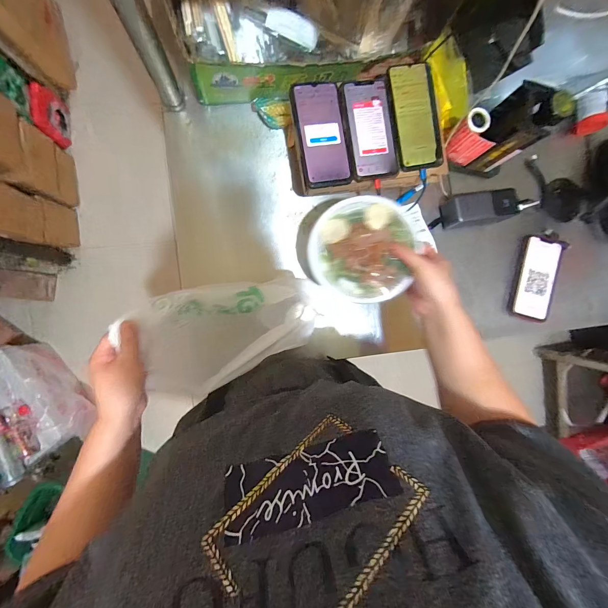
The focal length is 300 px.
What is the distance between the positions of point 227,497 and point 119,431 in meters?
0.223

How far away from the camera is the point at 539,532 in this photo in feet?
0.547

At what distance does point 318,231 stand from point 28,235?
1.029 m

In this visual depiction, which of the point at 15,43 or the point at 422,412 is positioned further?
the point at 15,43

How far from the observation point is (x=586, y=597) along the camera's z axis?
0.479 ft

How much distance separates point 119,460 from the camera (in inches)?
14.12

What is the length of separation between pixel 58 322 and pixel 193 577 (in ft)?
4.648

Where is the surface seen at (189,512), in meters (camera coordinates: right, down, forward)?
(-0.082, 0.149, 0.214)

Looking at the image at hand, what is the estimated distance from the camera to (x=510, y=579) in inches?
6.16

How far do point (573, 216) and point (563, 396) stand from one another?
3.560 feet

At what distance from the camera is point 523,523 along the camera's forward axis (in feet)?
0.568

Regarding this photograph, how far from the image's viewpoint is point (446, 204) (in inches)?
23.15

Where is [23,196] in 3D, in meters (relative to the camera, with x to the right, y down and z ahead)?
(-0.892, -0.341, 0.951)

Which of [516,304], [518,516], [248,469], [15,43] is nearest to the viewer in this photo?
[518,516]

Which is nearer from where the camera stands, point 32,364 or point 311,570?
point 311,570

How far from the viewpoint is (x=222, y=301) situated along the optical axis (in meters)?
0.439

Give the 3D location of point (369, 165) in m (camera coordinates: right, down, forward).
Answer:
(0.107, -0.225, 0.486)

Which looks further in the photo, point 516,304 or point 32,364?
point 32,364

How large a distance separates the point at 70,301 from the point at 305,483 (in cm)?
143.2

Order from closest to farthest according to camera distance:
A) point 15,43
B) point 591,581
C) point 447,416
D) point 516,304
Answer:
point 591,581, point 447,416, point 516,304, point 15,43

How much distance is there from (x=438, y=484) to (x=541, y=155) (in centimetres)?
73.7

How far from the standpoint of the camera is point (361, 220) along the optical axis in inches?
18.18

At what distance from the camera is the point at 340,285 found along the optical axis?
470mm
